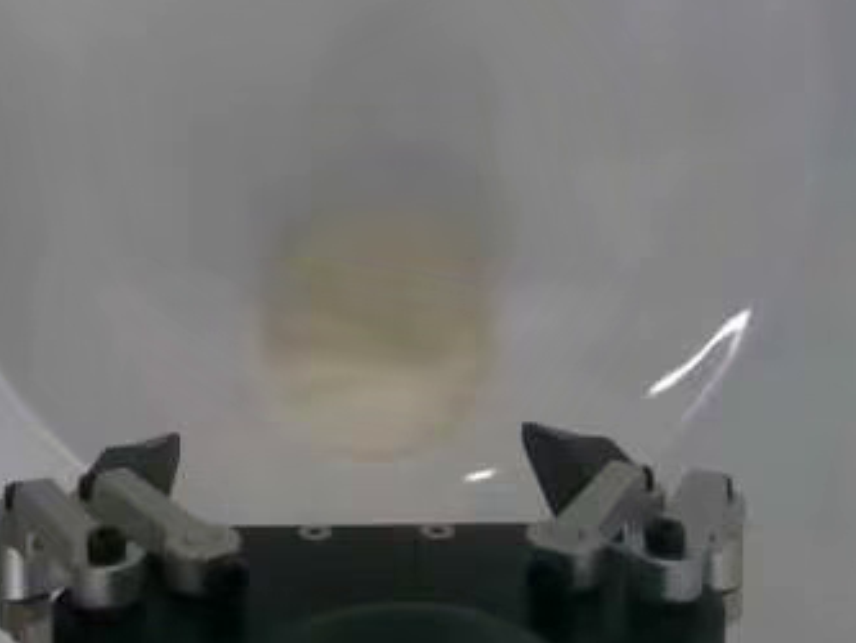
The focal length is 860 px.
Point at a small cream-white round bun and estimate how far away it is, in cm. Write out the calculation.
Location: (376, 333)
Opposite edges: (370, 213), (383, 459)
Apparent size = sqrt((383 - 370)^2 + (459 - 213)^2) = 246 px
Actual size: about 9.1 cm
Distance from the camera = focal length * actual size / apparent size = 860 * 9.1 / 246 = 31.8 cm
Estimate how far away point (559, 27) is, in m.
0.308
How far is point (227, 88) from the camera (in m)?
0.283
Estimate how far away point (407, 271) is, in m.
0.305
